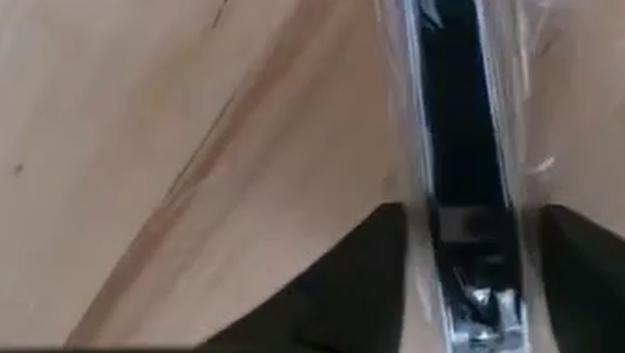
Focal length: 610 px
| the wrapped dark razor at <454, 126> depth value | 95 mm |
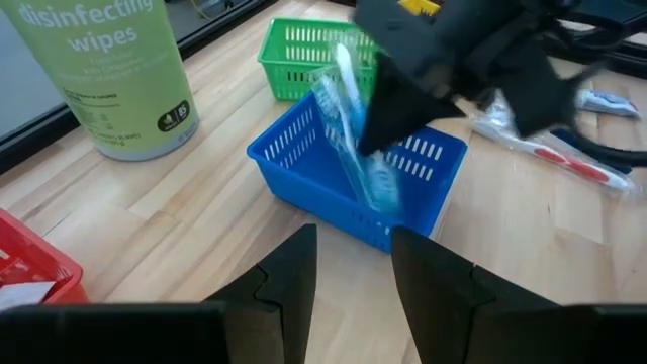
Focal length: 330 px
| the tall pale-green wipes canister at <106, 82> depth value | 255 mm |
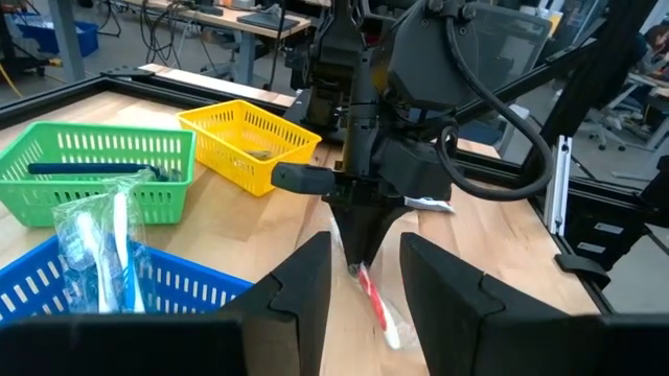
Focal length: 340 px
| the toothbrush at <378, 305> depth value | 298 mm |
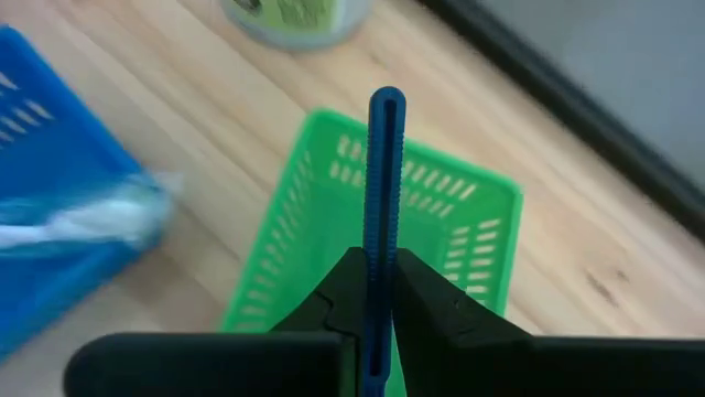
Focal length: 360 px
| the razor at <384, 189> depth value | 104 mm |
